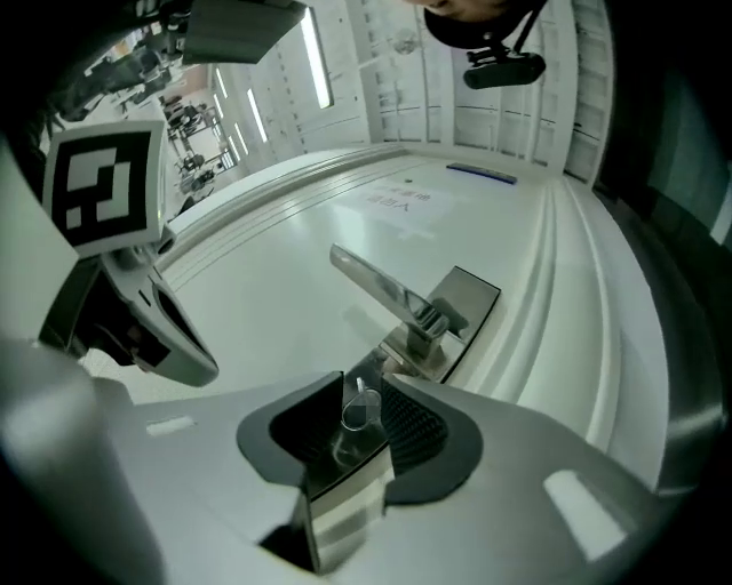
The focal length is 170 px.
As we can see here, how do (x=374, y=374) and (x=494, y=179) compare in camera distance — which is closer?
(x=374, y=374)

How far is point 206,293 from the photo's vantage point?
0.29 meters

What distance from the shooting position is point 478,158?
0.65m

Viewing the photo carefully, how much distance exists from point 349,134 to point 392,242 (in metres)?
2.54

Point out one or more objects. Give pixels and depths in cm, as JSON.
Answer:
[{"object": "handle", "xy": [378, 286], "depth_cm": 13.5}, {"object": "small silver key", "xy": [359, 409], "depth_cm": 12.1}]

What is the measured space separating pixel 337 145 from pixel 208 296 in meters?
2.84

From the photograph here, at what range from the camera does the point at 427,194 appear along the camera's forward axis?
0.41m

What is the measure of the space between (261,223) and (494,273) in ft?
1.95

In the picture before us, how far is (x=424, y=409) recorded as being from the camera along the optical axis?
62mm

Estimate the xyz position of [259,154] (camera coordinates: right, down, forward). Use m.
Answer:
(-2.664, -3.399, 3.341)

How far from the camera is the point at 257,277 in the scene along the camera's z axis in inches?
11.22

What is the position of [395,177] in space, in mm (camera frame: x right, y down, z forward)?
(115, -404, 564)

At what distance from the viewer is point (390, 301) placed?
128 mm

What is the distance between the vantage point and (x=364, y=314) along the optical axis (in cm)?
19.8

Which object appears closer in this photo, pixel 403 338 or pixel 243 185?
pixel 403 338

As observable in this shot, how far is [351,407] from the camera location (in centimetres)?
12.3

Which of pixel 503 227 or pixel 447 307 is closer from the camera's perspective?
pixel 447 307

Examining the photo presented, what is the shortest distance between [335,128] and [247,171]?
337.8cm
